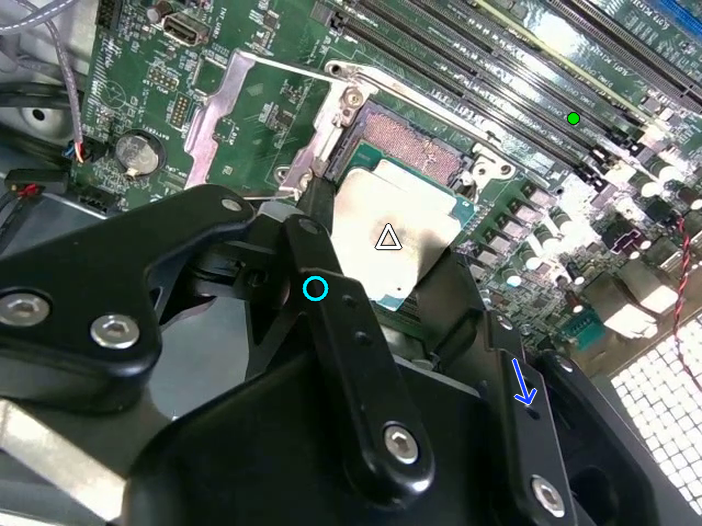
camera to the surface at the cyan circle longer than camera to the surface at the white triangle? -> no
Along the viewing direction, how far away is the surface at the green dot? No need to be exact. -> approximately 0.19m
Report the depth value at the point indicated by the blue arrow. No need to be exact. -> approximately 0.09m
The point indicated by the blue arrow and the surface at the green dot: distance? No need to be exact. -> approximately 0.16m
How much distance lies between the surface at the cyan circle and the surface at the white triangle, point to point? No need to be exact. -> approximately 0.07m
